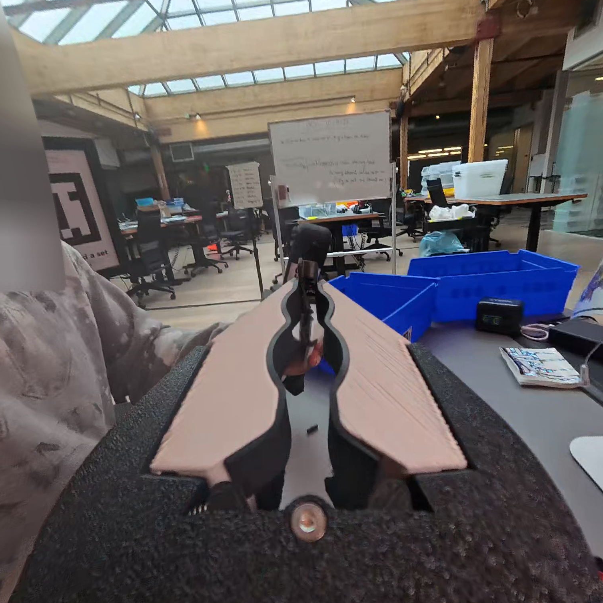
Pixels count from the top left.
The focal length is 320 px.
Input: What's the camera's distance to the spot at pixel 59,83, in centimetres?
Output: 488.3cm
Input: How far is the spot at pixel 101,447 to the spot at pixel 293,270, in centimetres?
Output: 35.6cm
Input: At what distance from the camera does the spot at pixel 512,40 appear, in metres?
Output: 4.823m
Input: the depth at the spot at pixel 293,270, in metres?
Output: 0.415m
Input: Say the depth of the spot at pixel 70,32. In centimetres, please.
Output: 515.1cm
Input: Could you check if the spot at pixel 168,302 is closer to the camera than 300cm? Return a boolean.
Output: False
